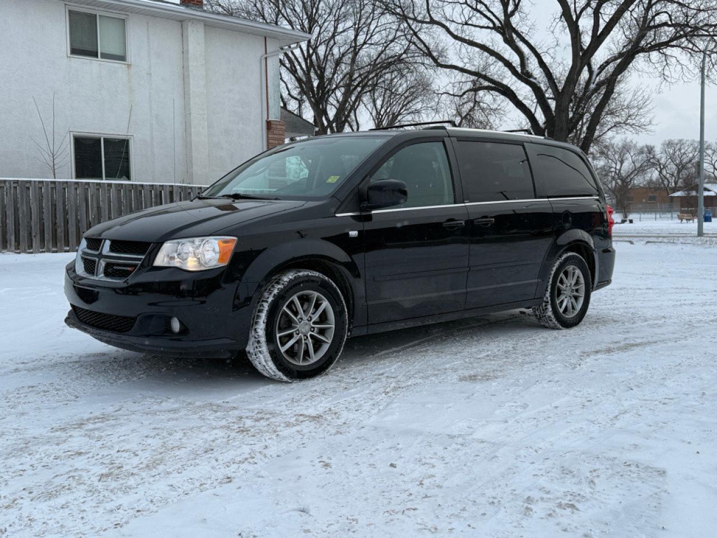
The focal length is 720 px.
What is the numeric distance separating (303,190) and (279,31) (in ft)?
52.5

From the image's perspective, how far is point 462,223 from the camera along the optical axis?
569 cm

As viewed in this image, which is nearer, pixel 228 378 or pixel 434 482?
pixel 434 482

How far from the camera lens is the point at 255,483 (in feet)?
9.89

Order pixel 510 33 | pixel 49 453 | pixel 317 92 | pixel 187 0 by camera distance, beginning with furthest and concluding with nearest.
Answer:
pixel 317 92 > pixel 510 33 > pixel 187 0 > pixel 49 453

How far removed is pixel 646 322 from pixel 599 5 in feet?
73.6

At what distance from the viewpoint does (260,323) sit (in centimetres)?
446

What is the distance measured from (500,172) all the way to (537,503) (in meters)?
3.89

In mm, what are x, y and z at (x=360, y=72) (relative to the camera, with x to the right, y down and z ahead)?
(101, -10151, 37375)

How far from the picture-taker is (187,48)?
18328mm

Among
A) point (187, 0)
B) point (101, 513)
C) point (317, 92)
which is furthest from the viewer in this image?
point (317, 92)

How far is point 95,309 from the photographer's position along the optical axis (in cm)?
461

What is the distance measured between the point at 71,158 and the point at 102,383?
1342 cm

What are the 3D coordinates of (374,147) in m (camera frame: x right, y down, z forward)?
(0.12, -0.91, 5.40)

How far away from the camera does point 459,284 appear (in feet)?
18.6

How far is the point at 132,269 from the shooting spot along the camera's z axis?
4473 millimetres

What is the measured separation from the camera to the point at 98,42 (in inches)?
679

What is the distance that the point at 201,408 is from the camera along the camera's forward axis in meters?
4.15

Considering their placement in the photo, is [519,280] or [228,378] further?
[519,280]

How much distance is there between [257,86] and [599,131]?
27062 mm

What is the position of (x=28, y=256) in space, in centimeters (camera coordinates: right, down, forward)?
(-610, -23, 1336)

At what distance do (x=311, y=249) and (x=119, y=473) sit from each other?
201 centimetres

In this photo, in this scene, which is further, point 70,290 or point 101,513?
point 70,290
